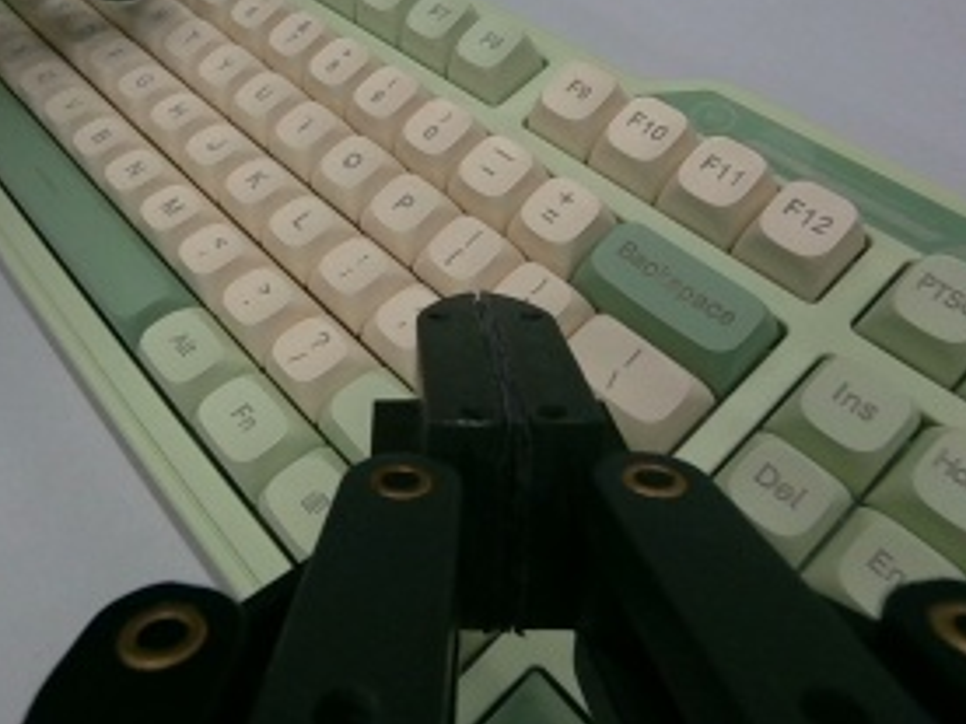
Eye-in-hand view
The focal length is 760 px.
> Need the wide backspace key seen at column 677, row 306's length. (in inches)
1.4 inches
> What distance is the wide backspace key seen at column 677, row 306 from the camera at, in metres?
0.138 metres
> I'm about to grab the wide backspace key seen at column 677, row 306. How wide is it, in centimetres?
1.8 centimetres
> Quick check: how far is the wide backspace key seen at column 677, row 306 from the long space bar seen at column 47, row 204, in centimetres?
15.1 centimetres
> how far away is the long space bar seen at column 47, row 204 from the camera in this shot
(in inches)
7.5 inches
